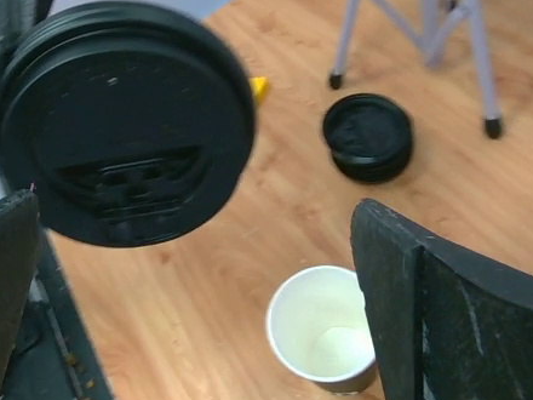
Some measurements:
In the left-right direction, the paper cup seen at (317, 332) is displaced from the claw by 9 centimetres to the right.
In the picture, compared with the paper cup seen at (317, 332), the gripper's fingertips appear higher.
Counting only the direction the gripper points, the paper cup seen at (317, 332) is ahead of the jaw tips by 7 centimetres.
